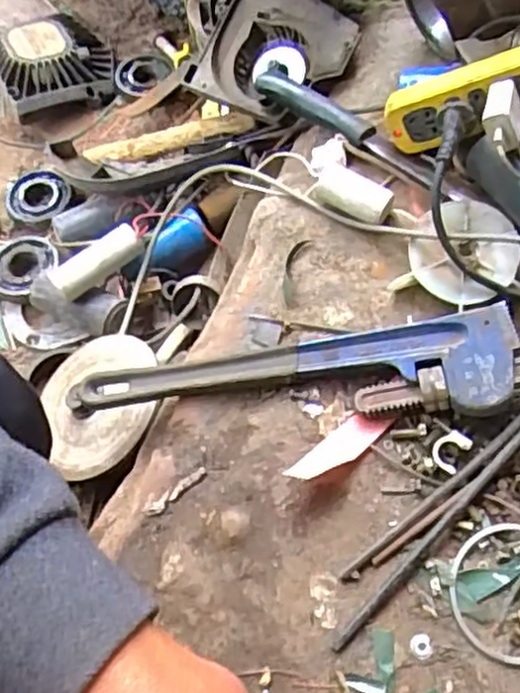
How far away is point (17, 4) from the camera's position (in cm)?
111.3

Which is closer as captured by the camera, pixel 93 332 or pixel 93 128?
pixel 93 332

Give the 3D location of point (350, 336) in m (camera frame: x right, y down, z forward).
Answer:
(0.079, -0.009, 0.623)

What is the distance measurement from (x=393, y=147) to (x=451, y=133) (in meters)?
0.09

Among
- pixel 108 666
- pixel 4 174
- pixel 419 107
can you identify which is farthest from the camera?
pixel 4 174

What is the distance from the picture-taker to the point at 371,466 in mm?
585

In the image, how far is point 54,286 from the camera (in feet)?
2.54

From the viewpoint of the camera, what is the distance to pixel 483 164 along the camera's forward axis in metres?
0.64

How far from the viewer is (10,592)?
0.782ft

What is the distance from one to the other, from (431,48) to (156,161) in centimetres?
36.1

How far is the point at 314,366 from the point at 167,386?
130 mm

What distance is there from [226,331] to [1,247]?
36.5 centimetres

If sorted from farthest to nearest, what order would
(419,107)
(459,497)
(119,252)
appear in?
(119,252), (419,107), (459,497)

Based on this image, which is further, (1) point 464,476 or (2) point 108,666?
(1) point 464,476

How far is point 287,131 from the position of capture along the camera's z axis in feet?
2.60

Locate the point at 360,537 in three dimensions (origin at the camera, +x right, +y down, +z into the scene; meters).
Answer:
(0.078, 0.147, 0.565)

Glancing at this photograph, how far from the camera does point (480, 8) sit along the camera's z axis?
2.152 feet

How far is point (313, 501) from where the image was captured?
1.908ft

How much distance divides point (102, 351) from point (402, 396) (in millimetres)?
327

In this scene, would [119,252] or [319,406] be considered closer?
[319,406]

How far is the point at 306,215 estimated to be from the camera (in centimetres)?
69.3

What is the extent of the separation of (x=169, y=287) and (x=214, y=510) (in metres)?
0.32

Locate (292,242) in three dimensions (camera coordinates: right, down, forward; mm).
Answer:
(32, -101, 689)
